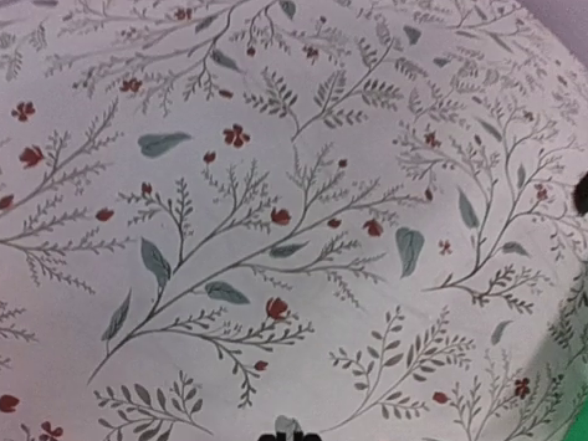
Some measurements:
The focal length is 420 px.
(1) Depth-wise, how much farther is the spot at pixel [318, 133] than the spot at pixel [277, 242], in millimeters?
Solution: 44 millimetres
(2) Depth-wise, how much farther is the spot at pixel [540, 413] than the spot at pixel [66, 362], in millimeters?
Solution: 41 millimetres
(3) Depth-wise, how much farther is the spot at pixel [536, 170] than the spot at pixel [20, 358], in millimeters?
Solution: 148 millimetres
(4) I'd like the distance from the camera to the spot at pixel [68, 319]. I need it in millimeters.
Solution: 183 millimetres
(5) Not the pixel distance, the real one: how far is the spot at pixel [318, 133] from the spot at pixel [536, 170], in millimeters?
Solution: 192 millimetres
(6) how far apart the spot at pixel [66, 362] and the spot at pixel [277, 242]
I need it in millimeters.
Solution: 126 millimetres
